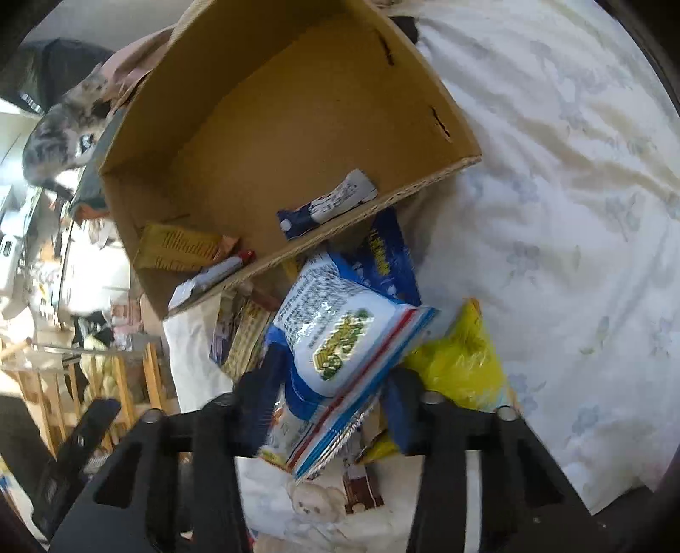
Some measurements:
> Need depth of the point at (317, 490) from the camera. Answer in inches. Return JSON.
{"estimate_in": 7.1}
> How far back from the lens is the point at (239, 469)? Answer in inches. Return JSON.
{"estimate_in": 9.5}
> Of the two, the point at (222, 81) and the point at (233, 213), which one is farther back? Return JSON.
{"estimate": "point at (233, 213)"}
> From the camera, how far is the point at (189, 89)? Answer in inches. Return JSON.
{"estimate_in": 6.3}
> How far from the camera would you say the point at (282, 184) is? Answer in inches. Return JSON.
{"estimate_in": 8.6}
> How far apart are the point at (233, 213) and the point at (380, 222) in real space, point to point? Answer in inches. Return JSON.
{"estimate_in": 6.6}
